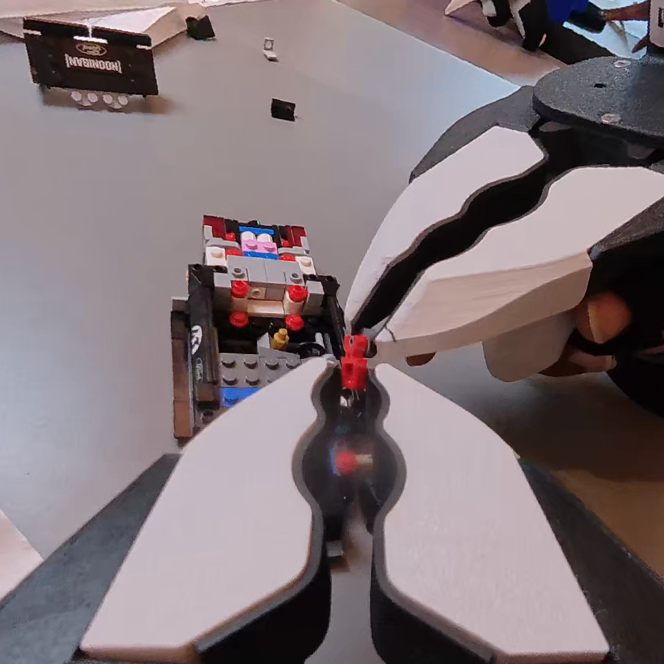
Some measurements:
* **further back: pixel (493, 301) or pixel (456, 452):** pixel (493, 301)
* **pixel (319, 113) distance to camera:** 16.0 in
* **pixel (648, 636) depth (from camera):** 2.3 in
